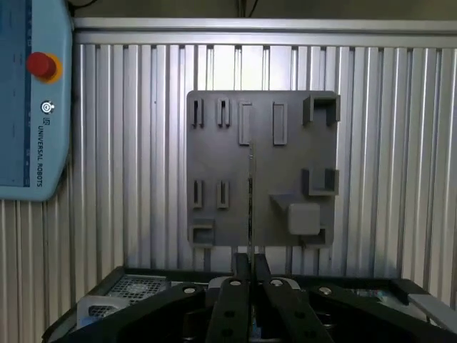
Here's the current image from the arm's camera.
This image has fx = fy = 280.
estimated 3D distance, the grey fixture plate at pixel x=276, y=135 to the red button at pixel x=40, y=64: 31 centimetres.
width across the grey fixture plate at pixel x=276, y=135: 20 centimetres.
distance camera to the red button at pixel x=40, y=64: 34 centimetres.
